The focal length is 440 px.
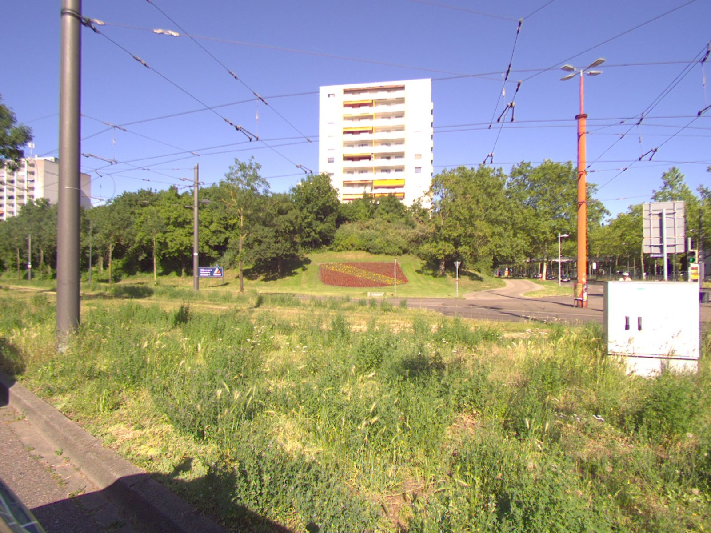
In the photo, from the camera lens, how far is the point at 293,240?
55.2 m

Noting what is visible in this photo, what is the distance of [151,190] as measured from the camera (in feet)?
205

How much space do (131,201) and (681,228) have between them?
6031 cm

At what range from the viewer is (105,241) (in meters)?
37.5

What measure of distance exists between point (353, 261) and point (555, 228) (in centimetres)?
3536

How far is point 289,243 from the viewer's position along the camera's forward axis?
1838 inches

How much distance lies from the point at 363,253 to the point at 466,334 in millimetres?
44787

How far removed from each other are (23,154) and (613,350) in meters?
18.6

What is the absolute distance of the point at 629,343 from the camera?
21.5 feet

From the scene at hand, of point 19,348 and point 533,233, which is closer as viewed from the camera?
point 19,348

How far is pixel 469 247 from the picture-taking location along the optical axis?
46672mm

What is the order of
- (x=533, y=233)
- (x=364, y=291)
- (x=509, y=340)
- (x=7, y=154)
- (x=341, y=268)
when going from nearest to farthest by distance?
(x=509, y=340) < (x=7, y=154) < (x=364, y=291) < (x=341, y=268) < (x=533, y=233)

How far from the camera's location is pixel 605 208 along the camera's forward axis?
7072 cm

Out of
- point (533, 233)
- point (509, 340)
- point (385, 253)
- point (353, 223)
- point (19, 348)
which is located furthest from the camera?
point (533, 233)

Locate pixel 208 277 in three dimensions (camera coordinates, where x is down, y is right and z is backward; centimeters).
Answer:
(111, -1510, -4503)

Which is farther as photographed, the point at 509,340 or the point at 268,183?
the point at 268,183

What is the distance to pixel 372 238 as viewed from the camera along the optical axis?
53.6 metres

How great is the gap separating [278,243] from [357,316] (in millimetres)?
32117

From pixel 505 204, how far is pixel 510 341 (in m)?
66.2

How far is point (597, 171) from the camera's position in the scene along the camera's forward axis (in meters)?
23.7

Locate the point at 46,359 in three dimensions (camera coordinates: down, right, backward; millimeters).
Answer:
(1293, -4390, -6190)

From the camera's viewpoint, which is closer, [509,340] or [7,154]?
[509,340]

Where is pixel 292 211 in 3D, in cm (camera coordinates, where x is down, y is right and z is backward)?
(-553, -657, -4597)
